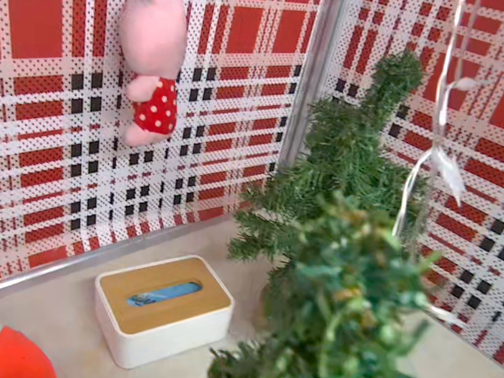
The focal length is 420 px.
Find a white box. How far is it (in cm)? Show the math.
Pixel: (184, 321)
Endpoints: (150, 263), (178, 352)
Apparent size = sqrt((178 - 150)^2 + (352 - 263)^2) = 93 px
Physical size: about 13.3 cm
Depth = focal length * physical size / apparent size = 420 * 13.3 / 93 = 60.1 cm
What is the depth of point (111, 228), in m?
0.806
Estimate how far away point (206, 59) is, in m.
0.720
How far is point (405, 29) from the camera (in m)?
0.734
